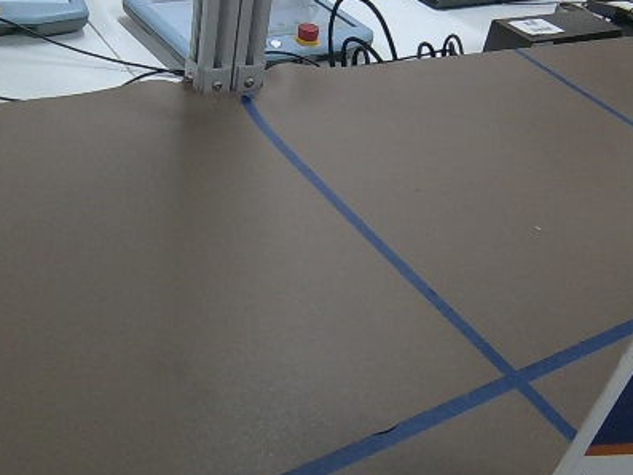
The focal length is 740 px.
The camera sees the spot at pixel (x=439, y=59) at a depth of 0.820 m.
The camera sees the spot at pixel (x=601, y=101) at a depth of 0.811 m.
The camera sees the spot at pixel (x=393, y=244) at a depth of 0.532 m.
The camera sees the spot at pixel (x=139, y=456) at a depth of 0.361 m.
